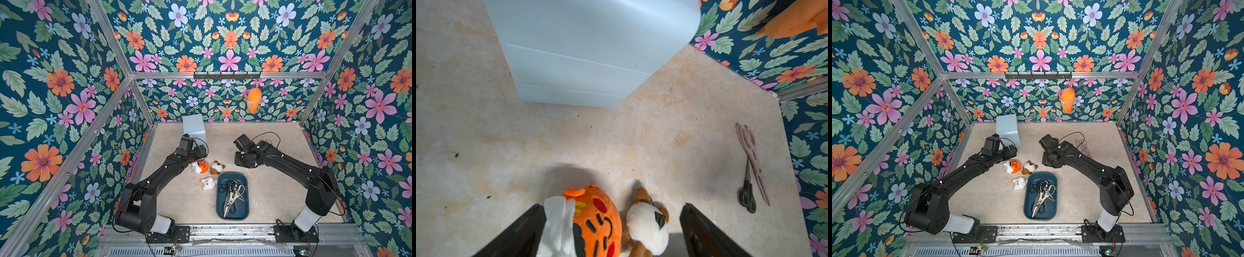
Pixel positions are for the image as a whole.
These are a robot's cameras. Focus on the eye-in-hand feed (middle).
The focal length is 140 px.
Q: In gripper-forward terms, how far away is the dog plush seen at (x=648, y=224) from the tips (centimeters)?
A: 5.6
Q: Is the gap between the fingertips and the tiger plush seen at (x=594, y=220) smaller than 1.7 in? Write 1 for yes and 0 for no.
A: 0
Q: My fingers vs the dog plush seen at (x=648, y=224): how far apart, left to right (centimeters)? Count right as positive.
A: 4.5
